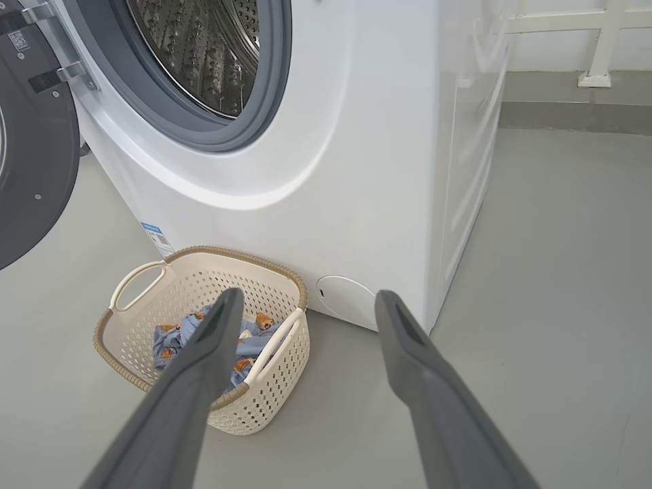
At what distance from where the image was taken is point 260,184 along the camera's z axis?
42.8cm

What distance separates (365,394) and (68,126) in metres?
0.56

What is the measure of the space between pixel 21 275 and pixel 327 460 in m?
0.94

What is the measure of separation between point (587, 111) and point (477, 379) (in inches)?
29.51

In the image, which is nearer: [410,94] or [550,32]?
[410,94]

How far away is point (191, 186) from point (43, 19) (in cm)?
27.8

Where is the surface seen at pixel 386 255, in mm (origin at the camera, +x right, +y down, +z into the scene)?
(67, 12, 381)

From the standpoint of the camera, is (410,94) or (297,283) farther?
(297,283)

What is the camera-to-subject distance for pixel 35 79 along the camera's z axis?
399mm

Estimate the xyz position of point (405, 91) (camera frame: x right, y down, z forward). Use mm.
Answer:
(59, -114, 255)

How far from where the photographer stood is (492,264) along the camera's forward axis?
59.1cm

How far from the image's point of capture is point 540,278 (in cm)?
55.4

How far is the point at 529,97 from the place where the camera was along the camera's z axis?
89.3 centimetres

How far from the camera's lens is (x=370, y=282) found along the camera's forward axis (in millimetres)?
427

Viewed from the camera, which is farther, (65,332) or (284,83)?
(65,332)

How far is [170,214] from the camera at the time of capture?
0.57 meters

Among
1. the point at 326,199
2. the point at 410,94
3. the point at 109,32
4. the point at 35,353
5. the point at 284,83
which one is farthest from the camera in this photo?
the point at 35,353

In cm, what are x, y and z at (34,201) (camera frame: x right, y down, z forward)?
(-42.0, -6.3, 44.5)

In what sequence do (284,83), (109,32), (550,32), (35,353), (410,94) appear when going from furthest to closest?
(550,32) > (35,353) > (109,32) > (284,83) > (410,94)

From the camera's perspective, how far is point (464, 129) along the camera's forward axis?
13.43 inches

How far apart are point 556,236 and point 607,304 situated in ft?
0.51

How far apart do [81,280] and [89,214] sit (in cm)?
33.2

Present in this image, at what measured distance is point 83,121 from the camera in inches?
19.82
